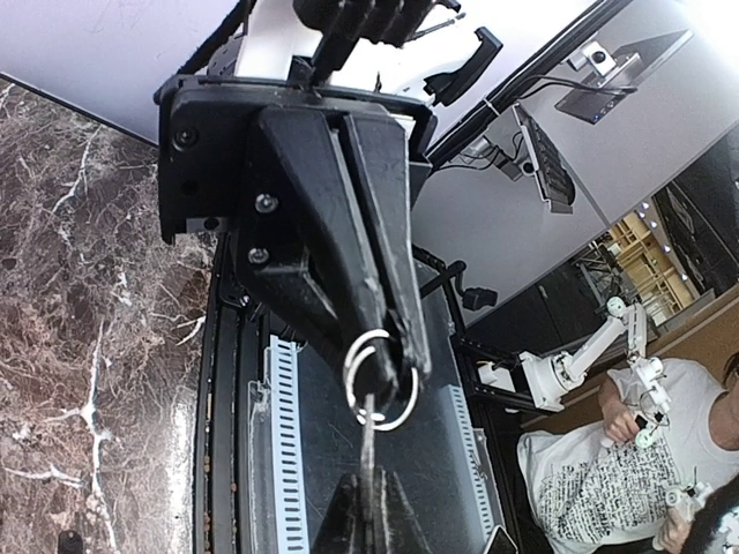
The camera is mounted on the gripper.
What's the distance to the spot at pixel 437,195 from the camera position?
97.3 centimetres

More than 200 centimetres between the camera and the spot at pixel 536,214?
no

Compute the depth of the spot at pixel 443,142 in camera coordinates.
67.4 centimetres

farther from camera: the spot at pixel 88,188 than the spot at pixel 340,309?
yes

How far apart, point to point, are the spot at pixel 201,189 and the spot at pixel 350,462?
43.0 centimetres

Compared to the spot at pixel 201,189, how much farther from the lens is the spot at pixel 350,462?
34.0 centimetres

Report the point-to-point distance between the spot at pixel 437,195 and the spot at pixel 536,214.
36.8 centimetres

